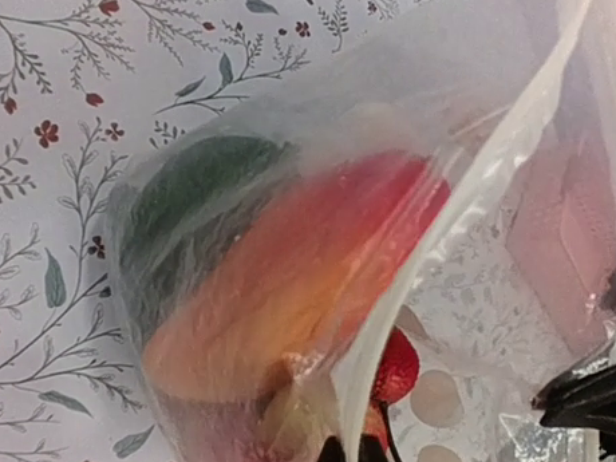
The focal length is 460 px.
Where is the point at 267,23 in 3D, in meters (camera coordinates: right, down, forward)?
(-0.037, -0.175, 0.359)

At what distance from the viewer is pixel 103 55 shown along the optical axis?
277mm

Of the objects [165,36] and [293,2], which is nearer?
[165,36]

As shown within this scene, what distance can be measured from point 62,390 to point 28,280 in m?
0.068

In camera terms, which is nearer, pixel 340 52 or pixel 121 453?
pixel 121 453

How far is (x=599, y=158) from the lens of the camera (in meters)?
0.093

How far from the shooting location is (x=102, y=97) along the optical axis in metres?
0.275

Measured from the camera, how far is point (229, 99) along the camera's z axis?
0.330m

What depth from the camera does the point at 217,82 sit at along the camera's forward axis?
1.071ft

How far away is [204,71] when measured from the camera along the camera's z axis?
0.320m

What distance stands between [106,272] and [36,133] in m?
0.098

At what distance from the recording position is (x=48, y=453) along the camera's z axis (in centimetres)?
22.5

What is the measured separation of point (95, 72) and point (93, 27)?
3.6 cm

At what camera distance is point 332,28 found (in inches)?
15.81

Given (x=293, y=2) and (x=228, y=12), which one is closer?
(x=228, y=12)

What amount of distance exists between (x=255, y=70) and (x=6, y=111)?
19.1cm

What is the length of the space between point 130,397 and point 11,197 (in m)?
0.142

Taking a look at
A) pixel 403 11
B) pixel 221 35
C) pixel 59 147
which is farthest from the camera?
pixel 403 11

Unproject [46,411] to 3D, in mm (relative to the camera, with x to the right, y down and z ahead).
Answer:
(-158, 107, 230)

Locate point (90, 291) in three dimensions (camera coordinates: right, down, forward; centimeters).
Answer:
(-13.4, 3.7, 25.8)

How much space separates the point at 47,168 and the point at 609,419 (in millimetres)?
311

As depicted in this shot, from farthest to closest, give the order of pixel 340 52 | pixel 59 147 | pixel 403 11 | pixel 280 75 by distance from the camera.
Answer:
1. pixel 403 11
2. pixel 340 52
3. pixel 280 75
4. pixel 59 147

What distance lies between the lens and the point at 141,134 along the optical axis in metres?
0.289
